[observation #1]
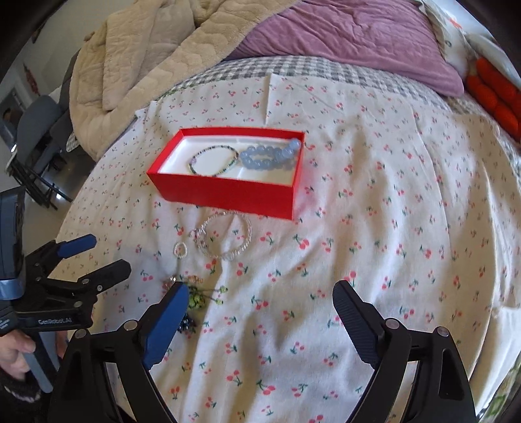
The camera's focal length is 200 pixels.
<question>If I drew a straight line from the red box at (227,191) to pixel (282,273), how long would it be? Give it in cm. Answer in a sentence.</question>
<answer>The 3D distance between the red box at (227,191) and pixel (282,273) comes to 10.2 centimeters.</answer>
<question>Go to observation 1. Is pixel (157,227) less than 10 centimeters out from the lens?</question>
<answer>No.</answer>
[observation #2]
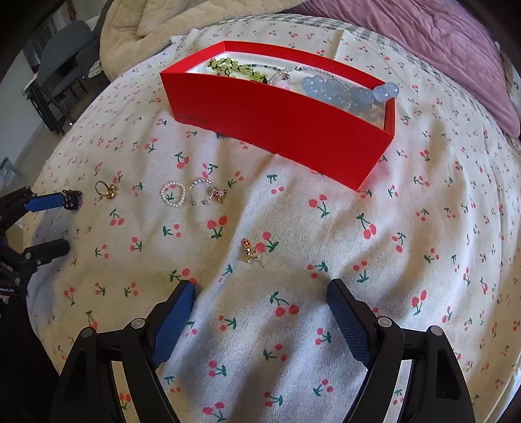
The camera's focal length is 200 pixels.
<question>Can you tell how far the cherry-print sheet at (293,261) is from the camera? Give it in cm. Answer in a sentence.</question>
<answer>The depth of the cherry-print sheet at (293,261) is 11.7 centimeters.</answer>
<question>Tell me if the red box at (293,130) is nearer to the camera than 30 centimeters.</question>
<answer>Yes.</answer>
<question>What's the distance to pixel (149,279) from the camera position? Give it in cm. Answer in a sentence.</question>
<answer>From the viewpoint of this photo, pixel (149,279) is 11.7 centimeters away.</answer>
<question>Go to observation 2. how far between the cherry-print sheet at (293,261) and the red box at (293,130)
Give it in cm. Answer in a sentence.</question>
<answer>The red box at (293,130) lies at a distance from the cherry-print sheet at (293,261) of about 8.3 centimeters.</answer>
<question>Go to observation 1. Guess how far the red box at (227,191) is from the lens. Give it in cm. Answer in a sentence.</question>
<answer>The red box at (227,191) is at a depth of 20.6 centimeters.</answer>
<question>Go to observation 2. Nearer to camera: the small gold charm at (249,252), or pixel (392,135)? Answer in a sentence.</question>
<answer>Between the small gold charm at (249,252) and pixel (392,135), the one that comes first in depth is pixel (392,135).</answer>
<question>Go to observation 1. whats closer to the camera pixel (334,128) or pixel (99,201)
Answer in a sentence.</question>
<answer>The nearer to the camera, of pixel (334,128) and pixel (99,201), is pixel (334,128).</answer>
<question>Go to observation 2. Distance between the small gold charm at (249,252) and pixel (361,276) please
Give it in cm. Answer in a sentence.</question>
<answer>As the crow flies, the small gold charm at (249,252) to pixel (361,276) is 7.0 centimeters.</answer>
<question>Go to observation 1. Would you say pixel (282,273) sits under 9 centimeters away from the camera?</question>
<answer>No.</answer>
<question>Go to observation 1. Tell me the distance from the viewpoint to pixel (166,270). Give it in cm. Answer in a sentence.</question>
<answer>The camera is separated from pixel (166,270) by 21.6 centimeters.</answer>
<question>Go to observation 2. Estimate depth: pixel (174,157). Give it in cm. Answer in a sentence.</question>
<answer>The depth at pixel (174,157) is 14.8 centimeters.</answer>
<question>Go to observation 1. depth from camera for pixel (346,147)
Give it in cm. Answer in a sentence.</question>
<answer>In camera coordinates, pixel (346,147) has a depth of 25.5 centimeters.</answer>
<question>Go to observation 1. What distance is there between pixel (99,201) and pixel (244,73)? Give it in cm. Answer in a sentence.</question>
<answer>The real-world distance between pixel (99,201) and pixel (244,73) is approximately 42.5 centimeters.</answer>
